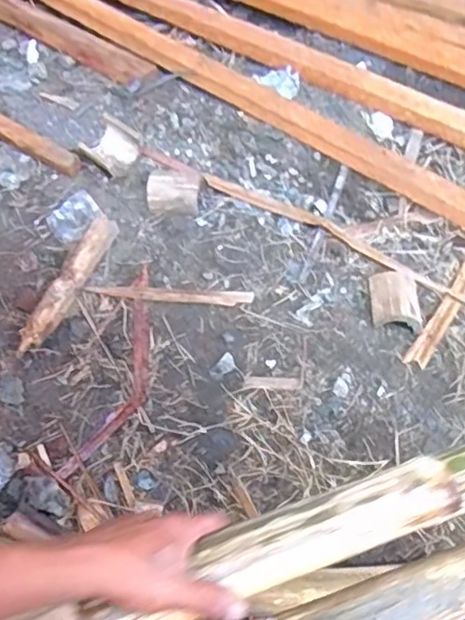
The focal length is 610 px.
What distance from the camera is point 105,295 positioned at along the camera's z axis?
116.7 cm

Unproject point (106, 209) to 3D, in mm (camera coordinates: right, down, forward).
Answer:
(-260, -206, 1268)

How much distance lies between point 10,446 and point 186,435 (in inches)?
12.15

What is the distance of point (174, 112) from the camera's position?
4.403 ft

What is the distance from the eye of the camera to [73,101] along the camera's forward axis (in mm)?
1353

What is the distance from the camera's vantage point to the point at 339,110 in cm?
131.9

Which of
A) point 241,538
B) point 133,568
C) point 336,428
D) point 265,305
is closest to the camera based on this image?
point 133,568

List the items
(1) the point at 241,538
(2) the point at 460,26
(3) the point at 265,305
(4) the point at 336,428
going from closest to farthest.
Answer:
(1) the point at 241,538 → (4) the point at 336,428 → (3) the point at 265,305 → (2) the point at 460,26

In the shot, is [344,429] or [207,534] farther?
[344,429]

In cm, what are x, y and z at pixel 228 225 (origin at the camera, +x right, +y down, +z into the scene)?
(-0.8, -16.7, 122.6)

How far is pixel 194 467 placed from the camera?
3.354 feet

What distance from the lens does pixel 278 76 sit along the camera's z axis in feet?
4.42

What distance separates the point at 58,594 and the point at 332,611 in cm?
25.2

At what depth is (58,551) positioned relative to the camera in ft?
1.24

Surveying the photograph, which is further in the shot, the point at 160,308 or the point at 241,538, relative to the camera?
the point at 160,308

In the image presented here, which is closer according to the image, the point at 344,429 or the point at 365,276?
the point at 344,429

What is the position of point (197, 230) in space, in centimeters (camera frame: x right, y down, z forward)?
(-7.0, -15.6, 122.8)

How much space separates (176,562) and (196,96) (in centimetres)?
111.9

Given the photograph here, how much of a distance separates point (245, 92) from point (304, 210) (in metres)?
0.32

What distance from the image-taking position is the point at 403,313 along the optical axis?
1.07m

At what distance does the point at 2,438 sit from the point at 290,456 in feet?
1.66

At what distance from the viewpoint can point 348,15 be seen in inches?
53.70

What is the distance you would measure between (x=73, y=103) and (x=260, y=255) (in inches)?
21.51
